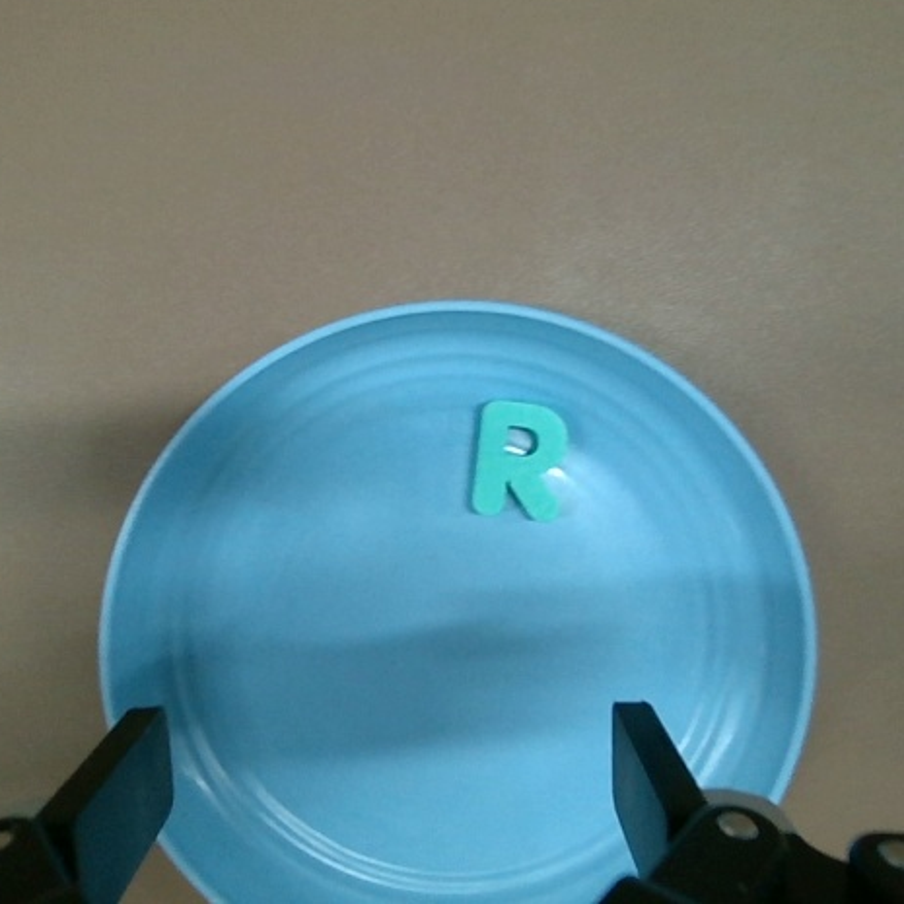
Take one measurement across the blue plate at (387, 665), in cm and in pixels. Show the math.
Real span ≈ 19.2 cm
Edges: (105, 603), (811, 603)
Apparent span = 811 - 105 = 706 px
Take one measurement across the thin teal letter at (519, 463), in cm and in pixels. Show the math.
Real span ≈ 2.7 cm
Edges: (516, 498), (526, 403)
Apparent span = sqrt((526 - 516)^2 + (498 - 403)^2) = 96 px
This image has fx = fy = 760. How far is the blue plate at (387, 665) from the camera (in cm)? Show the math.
Depth = focal length * real span / apparent span = 760 * 19.2 / 706 = 20.7 cm
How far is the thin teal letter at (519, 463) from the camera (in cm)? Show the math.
Depth = focal length * real span / apparent span = 760 * 2.7 / 96 = 21.4 cm
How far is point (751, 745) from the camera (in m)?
0.215
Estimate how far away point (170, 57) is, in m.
0.218
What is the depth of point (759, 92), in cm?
22.0
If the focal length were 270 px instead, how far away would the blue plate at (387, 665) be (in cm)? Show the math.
Depth = focal length * real span / apparent span = 270 * 19.2 / 706 = 7.3 cm
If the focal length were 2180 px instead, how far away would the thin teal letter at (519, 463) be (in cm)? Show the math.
Depth = focal length * real span / apparent span = 2180 * 2.7 / 96 = 61.3 cm
